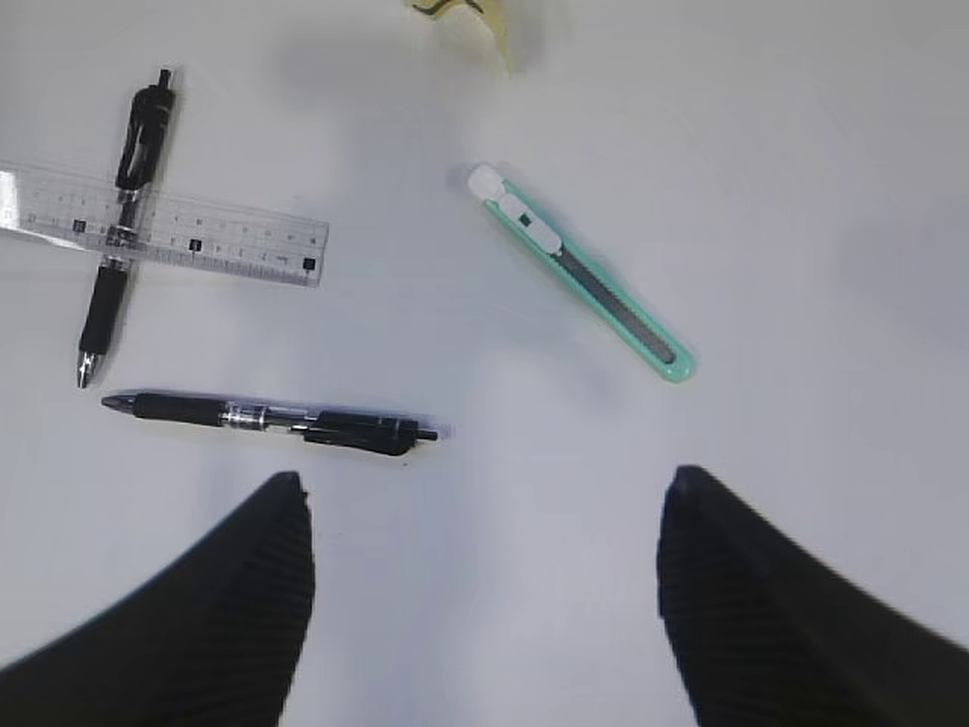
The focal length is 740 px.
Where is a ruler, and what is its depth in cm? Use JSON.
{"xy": [49, 205], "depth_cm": 34.2}
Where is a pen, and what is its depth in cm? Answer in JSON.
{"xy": [385, 435], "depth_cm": 31.8}
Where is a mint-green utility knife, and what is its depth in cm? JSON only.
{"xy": [503, 197], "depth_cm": 32.1}
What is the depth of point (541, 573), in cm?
31.9
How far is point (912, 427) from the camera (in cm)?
31.7
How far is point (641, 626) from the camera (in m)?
0.316
